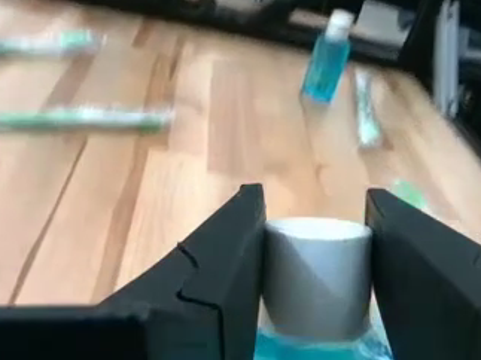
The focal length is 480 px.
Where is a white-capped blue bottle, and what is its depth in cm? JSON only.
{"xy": [331, 49], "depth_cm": 48.2}
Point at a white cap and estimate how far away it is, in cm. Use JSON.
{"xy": [341, 20], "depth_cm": 47.9}
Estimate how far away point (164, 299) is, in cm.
6.0
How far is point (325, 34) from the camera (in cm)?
48.2
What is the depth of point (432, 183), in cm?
42.2
